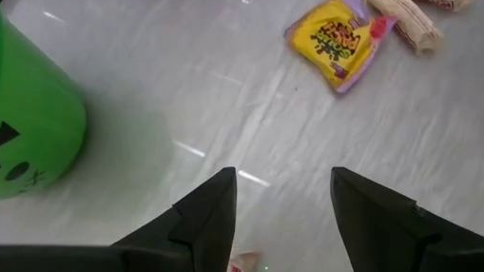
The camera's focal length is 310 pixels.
If you stood in front of the camera, facing it, which way, left or right, would you turn your head to look straight at the green bucket @ 17,126? -> right
Does a leftward nudge carry the yellow square packet @ 336,35 toward the centre or away from the centre of the image? -> toward the centre
Looking at a transparency of this image from the side where it reads correctly, is the green bucket @ 17,126 to the left or right? -> left
